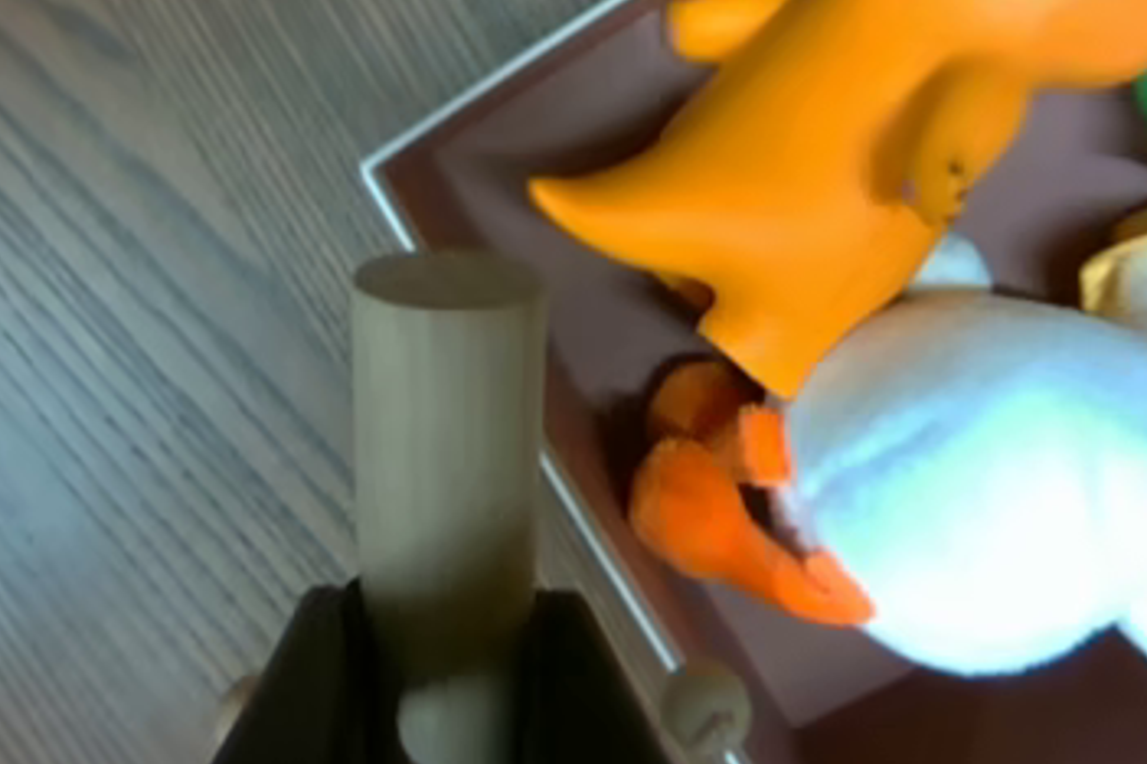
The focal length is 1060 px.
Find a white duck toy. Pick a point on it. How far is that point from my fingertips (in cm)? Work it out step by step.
Where the fingertips would meet: pixel (439, 656), depth ≈ 9.5 cm
White duck toy: pixel (1027, 455), depth ≈ 19.6 cm
Ahead = object depth - fingertip depth = 19.6 - 9.5 = 10.1 cm
Right of the fingertips ≈ 10.9 cm
Down from the fingertips ≈ 0.0 cm
Straight-line distance = sqrt(ahead^2 + right^2 + down^2) = sqrt(10.1^2 + 10.9^2 + 0.0^2) = 14.9 cm
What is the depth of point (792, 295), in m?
0.213
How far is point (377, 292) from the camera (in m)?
0.083
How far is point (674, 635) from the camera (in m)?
0.211
